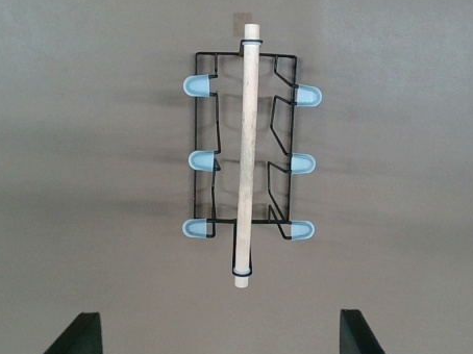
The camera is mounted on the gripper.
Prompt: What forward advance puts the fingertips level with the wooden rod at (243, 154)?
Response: 21.7 cm

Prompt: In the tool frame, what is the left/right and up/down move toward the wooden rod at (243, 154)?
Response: right: 0.5 cm, then up: 5.4 cm

